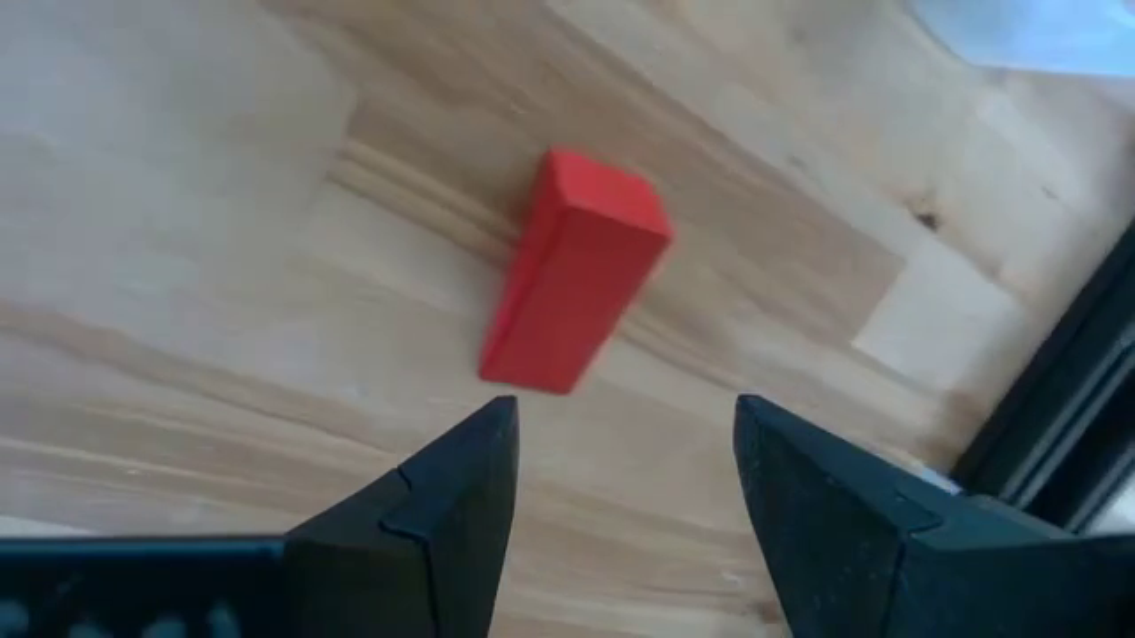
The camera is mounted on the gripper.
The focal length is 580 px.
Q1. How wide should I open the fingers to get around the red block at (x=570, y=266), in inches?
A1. 1.3 inches

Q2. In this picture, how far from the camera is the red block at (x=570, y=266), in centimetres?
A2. 14.1 centimetres

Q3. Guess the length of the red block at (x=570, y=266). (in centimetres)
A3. 6.5 centimetres

